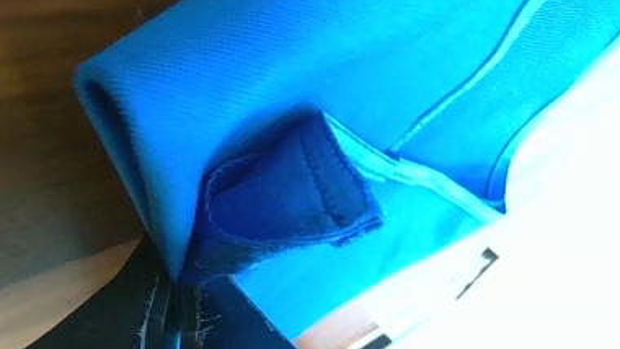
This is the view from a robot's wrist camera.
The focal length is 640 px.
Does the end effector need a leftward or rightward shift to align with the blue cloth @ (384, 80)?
Right.
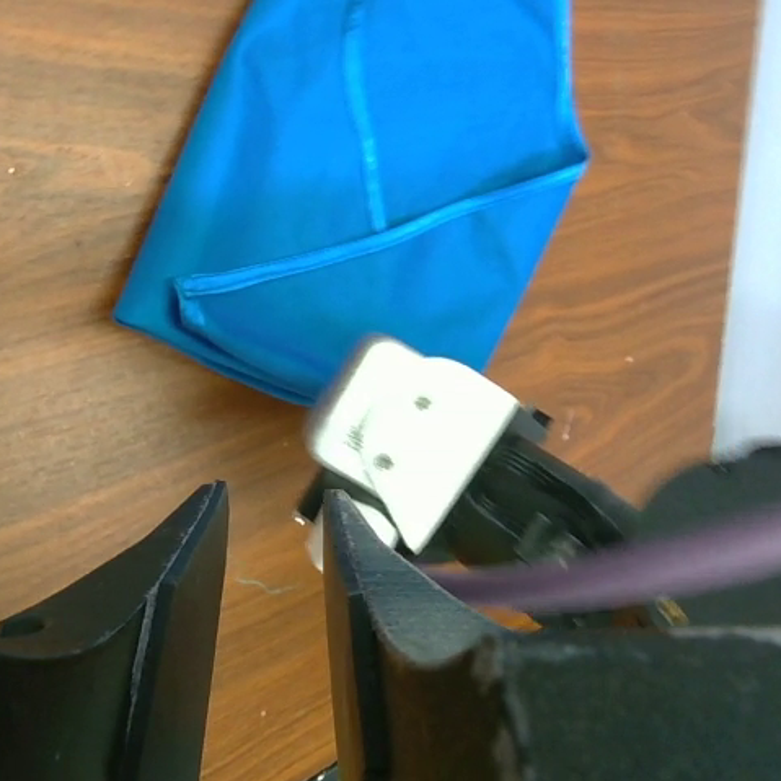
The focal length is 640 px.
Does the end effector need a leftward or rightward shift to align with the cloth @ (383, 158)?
Right.
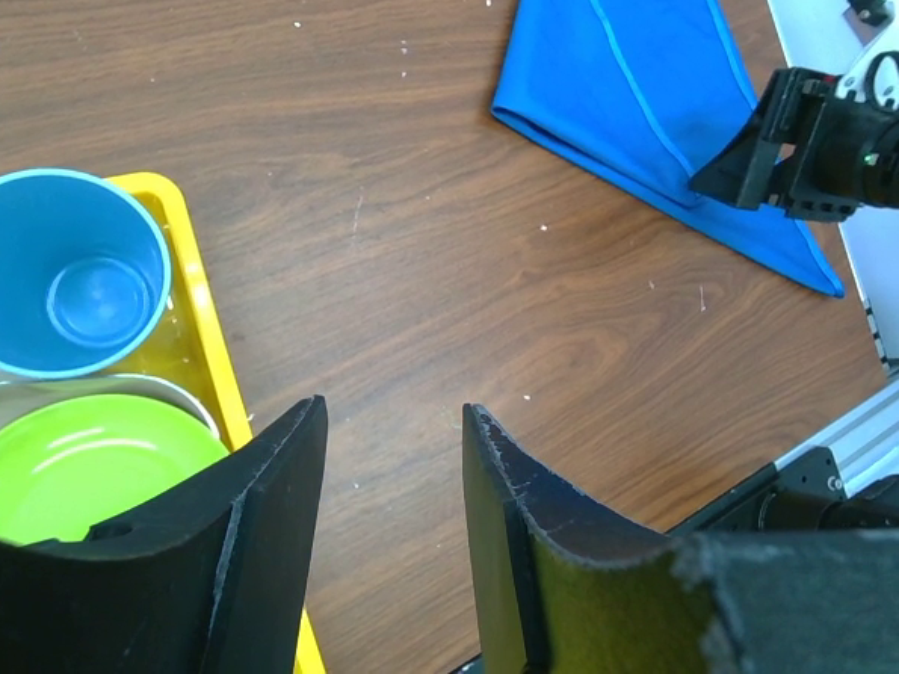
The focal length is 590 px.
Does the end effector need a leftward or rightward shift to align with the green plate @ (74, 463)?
Left.
